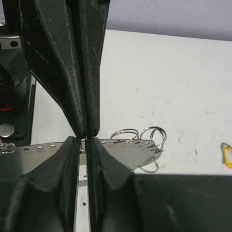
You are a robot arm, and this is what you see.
[request] Do I correct left or right to get aligned with the yellow key near (228, 155)?
[reply] Right.
[request] I need the approach-axis distance from the fingertips to the yellow key near (228, 155). Answer in millimetres.
[reply] Approximately 142 millimeters.
